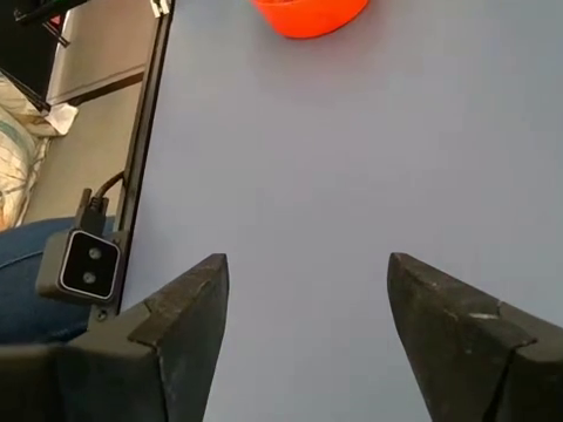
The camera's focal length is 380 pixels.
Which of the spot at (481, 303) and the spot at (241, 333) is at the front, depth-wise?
The spot at (481, 303) is closest.
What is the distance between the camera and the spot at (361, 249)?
The depth is 0.234 meters.
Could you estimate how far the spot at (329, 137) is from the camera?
Roughly 0.277 meters from the viewpoint.
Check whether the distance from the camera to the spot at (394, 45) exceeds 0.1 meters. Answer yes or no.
yes
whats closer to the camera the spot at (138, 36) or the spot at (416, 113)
The spot at (416, 113) is closest.
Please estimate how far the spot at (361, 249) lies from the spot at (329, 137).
They're about 0.089 meters apart.
